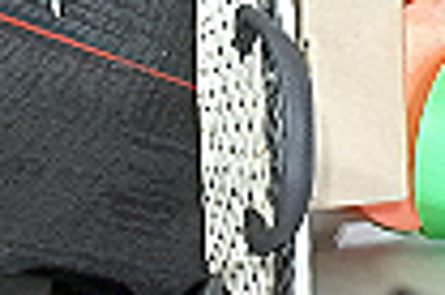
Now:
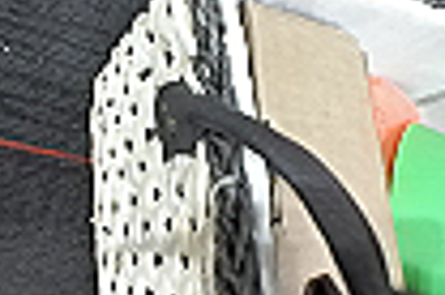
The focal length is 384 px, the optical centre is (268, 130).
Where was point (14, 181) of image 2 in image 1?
[74, 75]
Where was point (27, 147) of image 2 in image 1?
[86, 47]
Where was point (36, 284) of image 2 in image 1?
[86, 164]
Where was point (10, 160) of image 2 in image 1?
[72, 56]
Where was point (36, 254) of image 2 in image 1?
[88, 139]
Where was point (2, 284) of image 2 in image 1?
[59, 158]
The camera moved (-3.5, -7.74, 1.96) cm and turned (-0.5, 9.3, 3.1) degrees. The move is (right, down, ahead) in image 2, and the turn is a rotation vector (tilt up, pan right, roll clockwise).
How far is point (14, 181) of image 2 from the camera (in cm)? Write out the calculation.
Match in image 1: (74, 75)
Lens distortion: small
Without the rotation = (74, 75) rotated by (0.5, -9.3, -3.1) degrees = (-16, 79)
Parallax in y = 79 − 181 = -102 px
Pixels from centre = 79 − 130 = -51 px
Depth = (focal length × move down − pixels from centre × move ahead) / parallax = (384 × (-7.74) − (-51) × 1.96) / (-102) = (-2972.16 − (-99.96)) / (-102) = -2872.2 / (-102) = 28.2 cm
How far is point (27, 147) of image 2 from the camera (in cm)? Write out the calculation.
Match in image 1: (86, 47)
Lens distortion: small
Without the rotation = (86, 47) rotated by (0.5, -9.3, -3.1) degrees = (-3, 48)
Parallax in y = 48 − 147 = -99 px
Pixels from centre = 48 − 130 = -82 px
Depth = (focal length × move down − pixels from centre × move ahead) / parallax = (384 × (-7.74) − (-82) × 1.96) / (-99) = (-2972.16 − (-160.72)) / (-99) = -2811.44 / (-99) = 28.4 cm
